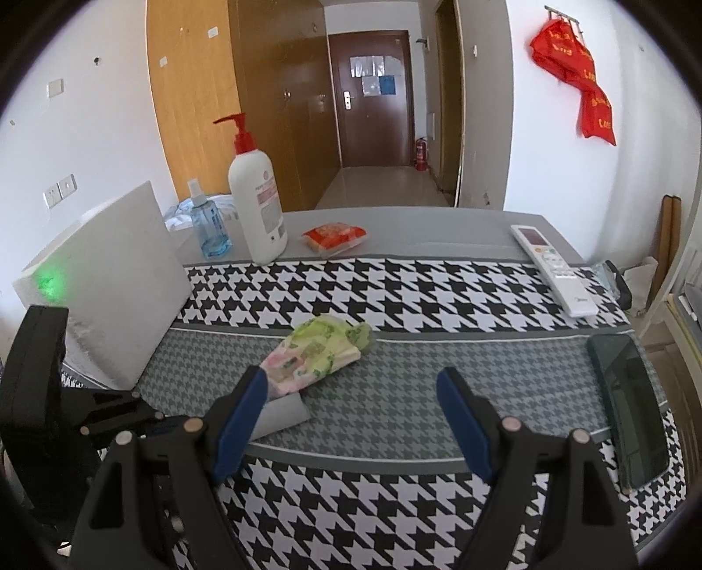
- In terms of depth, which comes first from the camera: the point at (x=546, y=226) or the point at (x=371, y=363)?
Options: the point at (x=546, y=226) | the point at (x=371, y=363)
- the point at (x=371, y=363)
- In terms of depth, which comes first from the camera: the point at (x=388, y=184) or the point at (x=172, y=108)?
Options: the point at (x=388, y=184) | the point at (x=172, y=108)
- the point at (x=172, y=108)
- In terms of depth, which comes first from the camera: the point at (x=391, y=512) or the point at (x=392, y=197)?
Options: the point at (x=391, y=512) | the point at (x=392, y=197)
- the point at (x=391, y=512)
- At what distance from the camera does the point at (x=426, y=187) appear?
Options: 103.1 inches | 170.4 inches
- 103.1 inches
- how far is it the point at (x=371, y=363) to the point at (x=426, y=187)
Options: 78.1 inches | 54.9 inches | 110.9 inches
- 110.9 inches
